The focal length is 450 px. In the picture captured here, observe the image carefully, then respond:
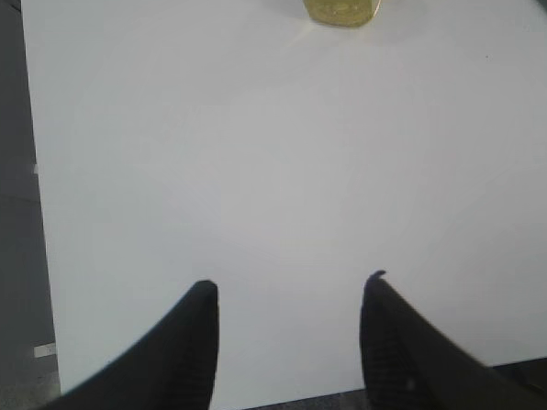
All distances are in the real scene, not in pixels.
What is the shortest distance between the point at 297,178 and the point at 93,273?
201 mm

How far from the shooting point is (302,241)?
0.364 meters

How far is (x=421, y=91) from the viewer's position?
35.5cm

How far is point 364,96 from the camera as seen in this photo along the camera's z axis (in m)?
0.365

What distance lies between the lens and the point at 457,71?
350mm

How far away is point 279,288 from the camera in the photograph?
36.5cm

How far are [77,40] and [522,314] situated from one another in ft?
1.476

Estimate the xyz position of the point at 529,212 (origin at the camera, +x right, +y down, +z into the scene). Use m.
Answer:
(0.185, 0.005, 0.327)

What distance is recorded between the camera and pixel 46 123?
0.436 m

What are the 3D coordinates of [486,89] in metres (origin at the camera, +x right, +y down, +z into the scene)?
(0.163, -0.089, 0.344)

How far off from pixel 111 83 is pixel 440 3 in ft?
0.972

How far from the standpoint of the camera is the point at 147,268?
0.394 meters

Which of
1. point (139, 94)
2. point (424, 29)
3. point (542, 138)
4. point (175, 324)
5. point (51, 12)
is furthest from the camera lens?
point (51, 12)

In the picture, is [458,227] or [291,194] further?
[291,194]

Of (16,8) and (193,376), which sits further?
(16,8)

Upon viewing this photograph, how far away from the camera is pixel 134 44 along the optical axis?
1.388 feet

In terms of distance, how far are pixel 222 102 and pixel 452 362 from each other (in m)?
0.345

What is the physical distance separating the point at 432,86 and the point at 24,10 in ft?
1.326

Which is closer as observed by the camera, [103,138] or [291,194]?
[291,194]

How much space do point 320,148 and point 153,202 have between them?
15.4 cm

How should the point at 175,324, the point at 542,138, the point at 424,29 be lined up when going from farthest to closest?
the point at 424,29 > the point at 542,138 > the point at 175,324

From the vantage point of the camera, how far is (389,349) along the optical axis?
0.305 ft

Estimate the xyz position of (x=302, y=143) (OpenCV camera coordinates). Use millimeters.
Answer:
(24, -51, 373)
